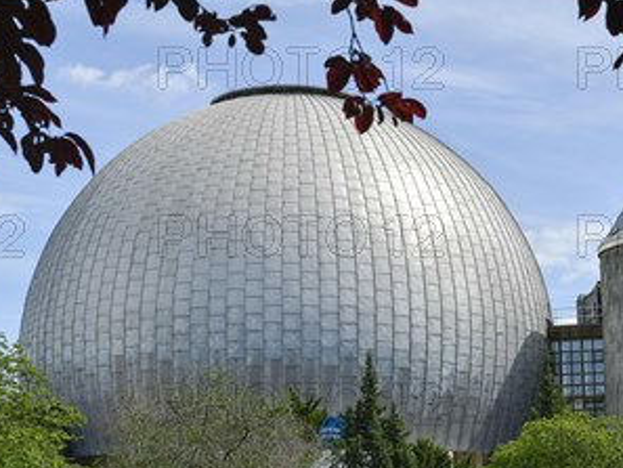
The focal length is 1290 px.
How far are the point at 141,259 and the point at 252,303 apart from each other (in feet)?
19.1

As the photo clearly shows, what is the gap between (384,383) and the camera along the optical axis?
53.6 meters

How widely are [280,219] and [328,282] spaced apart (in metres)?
3.49

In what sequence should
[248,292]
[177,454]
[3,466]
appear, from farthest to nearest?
[248,292] → [177,454] → [3,466]

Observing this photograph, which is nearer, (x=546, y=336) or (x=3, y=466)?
(x=3, y=466)

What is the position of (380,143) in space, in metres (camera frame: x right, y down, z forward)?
(3.23, -4.19, 60.11)

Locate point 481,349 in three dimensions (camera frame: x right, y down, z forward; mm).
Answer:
(7467, 5068, 56230)

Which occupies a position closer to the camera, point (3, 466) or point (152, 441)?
point (3, 466)

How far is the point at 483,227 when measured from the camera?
5940 centimetres

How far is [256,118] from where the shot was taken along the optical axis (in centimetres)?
6150

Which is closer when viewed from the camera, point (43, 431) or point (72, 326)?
point (43, 431)

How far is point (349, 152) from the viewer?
5877 cm

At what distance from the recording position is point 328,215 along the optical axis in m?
55.6

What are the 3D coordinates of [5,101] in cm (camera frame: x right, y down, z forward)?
(-109, -47, 466)

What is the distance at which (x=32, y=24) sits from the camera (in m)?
4.25

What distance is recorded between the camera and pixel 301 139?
5929 cm

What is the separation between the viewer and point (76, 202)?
6437 centimetres

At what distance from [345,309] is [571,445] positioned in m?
19.5

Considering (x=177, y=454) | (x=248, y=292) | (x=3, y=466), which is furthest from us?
(x=248, y=292)

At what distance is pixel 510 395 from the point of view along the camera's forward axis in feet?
189

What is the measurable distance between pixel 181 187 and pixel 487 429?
17293mm

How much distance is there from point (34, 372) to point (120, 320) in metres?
29.1

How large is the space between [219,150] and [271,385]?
1207cm
